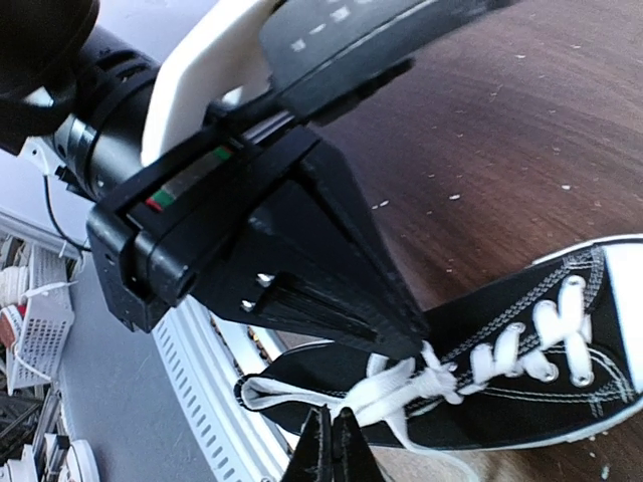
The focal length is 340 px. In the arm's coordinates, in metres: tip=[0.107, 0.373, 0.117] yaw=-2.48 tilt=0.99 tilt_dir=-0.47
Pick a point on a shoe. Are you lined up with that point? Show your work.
Shoe: pixel (522, 393)
Spot straight below the gripper: (332, 421)
Gap right in the picture: about 0.051 m
Gap up in the picture: about -0.001 m
Picture right, in the arm's axes = (cos(yaw), sin(yaw)) = (cos(-2.48), sin(-2.48)) = (-0.789, -0.614)
Picture up, in the arm's axes = (-sin(yaw), cos(yaw)) = (0.614, -0.789)
Move = gap right * picture right + gap up * picture up = 0.051 * (-0.789, -0.614) + (-0.001) * (0.614, -0.789) = (-0.041, -0.031) m
Goal = tip + move = (0.107, 0.373) + (-0.041, -0.031) = (0.066, 0.342) m
Length of the move = sqrt((-0.041)^2 + (-0.031)^2) = 0.051 m
Lined up (within 0.02 m)? 0.051 >= 0.02, so no
